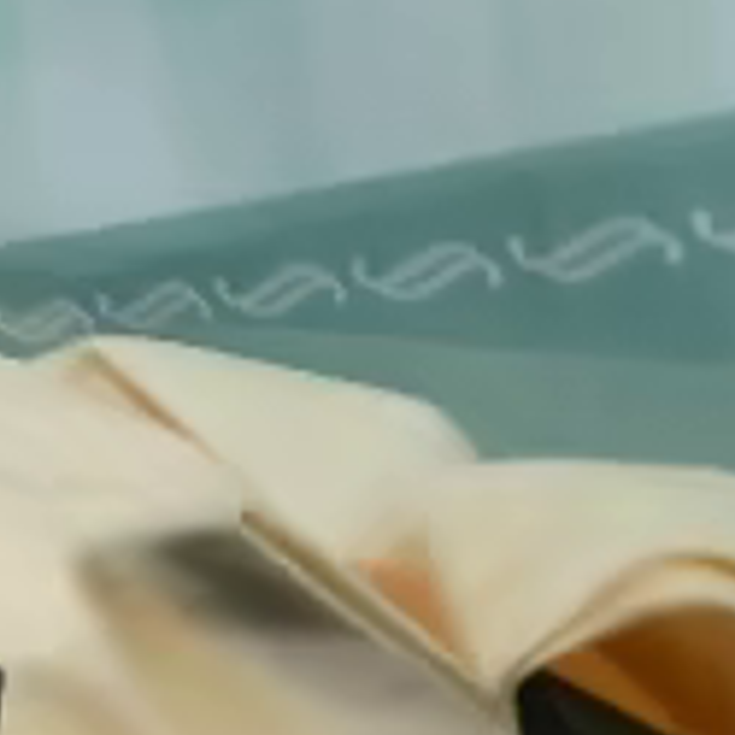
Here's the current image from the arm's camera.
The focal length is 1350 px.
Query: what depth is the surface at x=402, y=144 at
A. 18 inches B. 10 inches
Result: B
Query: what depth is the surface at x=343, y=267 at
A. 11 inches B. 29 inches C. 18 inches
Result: A
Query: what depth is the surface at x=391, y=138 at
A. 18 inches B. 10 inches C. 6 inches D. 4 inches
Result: B
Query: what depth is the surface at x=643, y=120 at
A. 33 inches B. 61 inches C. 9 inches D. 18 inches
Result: C
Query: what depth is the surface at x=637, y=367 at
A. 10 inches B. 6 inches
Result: A
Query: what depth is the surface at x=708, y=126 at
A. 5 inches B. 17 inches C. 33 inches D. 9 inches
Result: D
